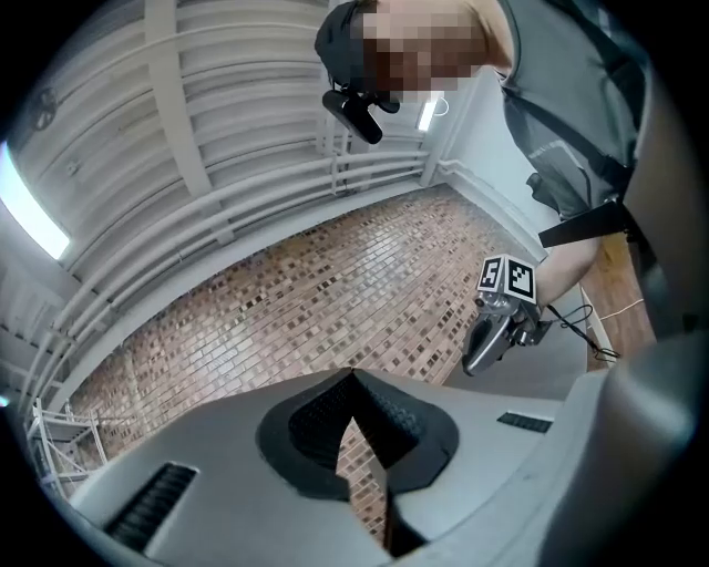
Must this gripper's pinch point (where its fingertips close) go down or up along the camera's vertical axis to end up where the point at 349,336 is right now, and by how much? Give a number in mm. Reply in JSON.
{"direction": "down", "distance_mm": 323}

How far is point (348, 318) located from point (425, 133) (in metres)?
3.060

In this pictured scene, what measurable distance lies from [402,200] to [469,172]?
59.04 inches

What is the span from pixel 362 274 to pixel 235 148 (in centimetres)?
153.7

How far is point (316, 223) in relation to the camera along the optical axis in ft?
5.634

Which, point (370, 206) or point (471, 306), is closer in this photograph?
point (471, 306)

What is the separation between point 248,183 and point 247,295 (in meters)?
0.864

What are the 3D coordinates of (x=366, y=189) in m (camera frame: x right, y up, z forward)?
(0.178, 1.299, 2.262)

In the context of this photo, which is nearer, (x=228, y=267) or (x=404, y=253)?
(x=228, y=267)

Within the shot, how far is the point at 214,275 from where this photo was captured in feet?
3.981

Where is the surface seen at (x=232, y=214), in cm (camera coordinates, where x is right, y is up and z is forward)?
(-102.8, 55.1, 118.5)

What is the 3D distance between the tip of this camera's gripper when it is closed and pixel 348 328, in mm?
1038

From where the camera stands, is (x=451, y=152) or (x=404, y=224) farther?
(x=451, y=152)

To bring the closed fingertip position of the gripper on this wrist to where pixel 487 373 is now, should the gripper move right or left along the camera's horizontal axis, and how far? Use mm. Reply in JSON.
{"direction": "right", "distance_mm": 757}

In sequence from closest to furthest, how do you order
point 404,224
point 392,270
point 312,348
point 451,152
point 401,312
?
point 312,348 → point 401,312 → point 392,270 → point 404,224 → point 451,152

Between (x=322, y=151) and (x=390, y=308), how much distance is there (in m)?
1.669

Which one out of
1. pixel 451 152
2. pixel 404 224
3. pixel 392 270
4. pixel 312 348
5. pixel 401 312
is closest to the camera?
pixel 312 348

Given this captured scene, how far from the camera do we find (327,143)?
4.436ft

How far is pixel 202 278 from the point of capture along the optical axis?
3.825 ft

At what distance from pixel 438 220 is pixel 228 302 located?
2.576 metres

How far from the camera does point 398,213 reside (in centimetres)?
210.8

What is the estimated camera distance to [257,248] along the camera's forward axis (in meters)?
1.429

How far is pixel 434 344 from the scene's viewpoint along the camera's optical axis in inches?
43.25

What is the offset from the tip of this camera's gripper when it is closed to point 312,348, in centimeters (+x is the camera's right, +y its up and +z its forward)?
(-26.5, -38.3, 88.7)

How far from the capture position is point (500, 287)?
0.213 m

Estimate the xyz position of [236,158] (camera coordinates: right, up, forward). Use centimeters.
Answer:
(-98.9, 101.9, 106.1)

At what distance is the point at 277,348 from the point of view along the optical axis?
3.158 feet
